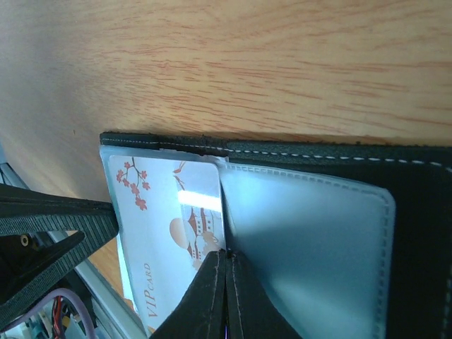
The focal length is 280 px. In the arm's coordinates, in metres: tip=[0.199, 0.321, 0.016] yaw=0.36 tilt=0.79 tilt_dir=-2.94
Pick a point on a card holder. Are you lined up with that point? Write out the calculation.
Card holder: at (414, 173)
Spot straight below the gripper: (226, 265)
Offset right in the picture ≈ 0.046 m
Offset up in the picture ≈ 0.045 m
Picture right, in the arm's axes = (cos(yaw), sin(yaw)) = (cos(0.36), sin(0.36)) = (0.936, 0.352)
Picture up, in the arm's axes = (-sin(yaw), cos(yaw)) = (-0.352, 0.936)
Move = offset right × picture right + offset up × picture up = 0.046 × (0.936, 0.352) + 0.045 × (-0.352, 0.936) = (0.027, 0.058) m
New position = tip + move = (0.199, 0.321) + (0.027, 0.058) = (0.226, 0.379) m
Length of the move = √(0.027² + 0.058²) = 0.064 m
Lined up (within 0.02 m)? 0.064 ≥ 0.02, so no
